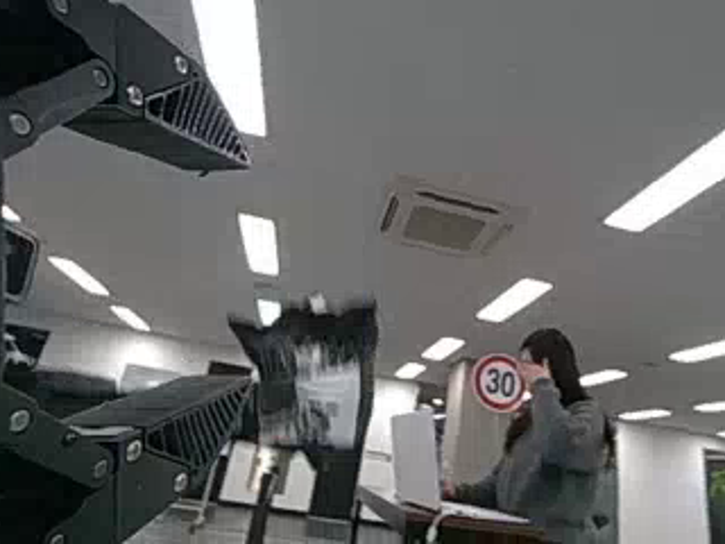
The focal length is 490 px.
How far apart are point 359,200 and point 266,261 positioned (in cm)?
156.9

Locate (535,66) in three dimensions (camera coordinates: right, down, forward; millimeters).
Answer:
(796, -945, 2180)

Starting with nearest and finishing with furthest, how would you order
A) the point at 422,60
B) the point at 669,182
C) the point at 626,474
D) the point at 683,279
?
the point at 422,60 < the point at 669,182 < the point at 683,279 < the point at 626,474

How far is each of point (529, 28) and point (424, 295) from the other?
10.200 feet

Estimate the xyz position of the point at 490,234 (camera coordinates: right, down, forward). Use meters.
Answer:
(0.949, -0.277, 3.566)

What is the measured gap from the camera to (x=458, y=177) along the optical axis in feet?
10.050

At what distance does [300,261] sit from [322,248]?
43.6 cm

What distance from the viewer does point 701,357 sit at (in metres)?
4.818

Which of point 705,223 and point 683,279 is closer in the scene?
point 705,223

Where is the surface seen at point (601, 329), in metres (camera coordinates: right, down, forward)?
(2.446, 0.594, 4.804)

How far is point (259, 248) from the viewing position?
4.516 m

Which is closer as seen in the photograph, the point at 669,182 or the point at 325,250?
the point at 669,182

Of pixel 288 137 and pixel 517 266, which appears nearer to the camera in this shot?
pixel 288 137

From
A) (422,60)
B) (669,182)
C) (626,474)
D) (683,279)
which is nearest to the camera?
(422,60)

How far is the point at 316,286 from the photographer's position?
5140mm

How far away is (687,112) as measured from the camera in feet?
7.231

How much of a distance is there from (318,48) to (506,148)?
1.144m

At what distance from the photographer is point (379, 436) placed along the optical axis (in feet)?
23.494

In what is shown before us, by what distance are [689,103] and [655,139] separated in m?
0.273

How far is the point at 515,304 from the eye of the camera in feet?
15.136

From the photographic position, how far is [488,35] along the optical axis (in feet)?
6.822

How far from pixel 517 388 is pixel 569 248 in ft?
3.883

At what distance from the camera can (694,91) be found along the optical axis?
6.886 ft
